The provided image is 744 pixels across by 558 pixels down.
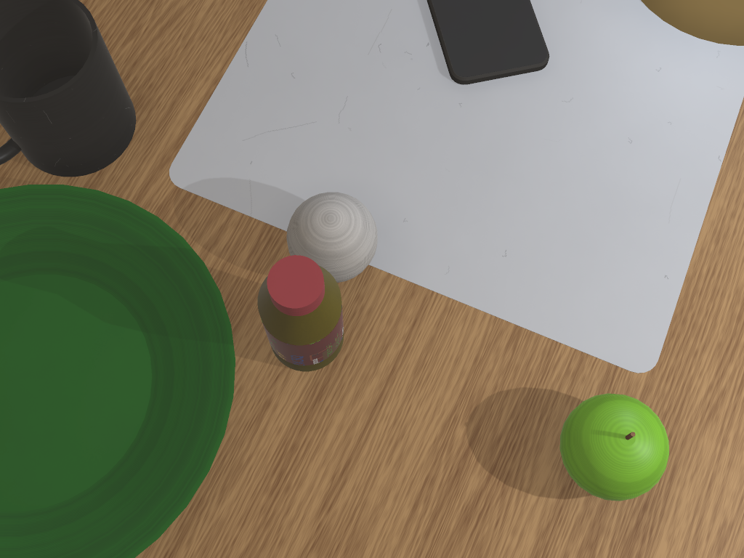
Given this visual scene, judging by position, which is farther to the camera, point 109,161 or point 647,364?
point 109,161

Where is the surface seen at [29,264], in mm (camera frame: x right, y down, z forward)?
(-220, -10, 550)

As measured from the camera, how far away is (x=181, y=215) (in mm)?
570

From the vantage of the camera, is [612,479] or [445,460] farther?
[445,460]

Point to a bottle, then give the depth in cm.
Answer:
(301, 313), 45.4 cm

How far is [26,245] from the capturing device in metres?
0.550

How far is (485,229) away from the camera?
1.863 ft

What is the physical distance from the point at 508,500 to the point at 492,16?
0.341m

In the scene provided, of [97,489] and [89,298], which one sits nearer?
[97,489]

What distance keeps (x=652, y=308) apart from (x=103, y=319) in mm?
350

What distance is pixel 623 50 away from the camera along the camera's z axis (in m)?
0.619

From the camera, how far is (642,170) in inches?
23.02

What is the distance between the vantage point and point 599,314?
1.795 feet

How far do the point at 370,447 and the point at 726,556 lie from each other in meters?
0.216

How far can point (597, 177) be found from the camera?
1.910ft

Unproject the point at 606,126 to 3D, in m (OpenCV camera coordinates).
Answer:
(0.164, -0.107, 0.597)

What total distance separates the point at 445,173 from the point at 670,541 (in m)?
0.270

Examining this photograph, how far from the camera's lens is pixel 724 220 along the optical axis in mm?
572
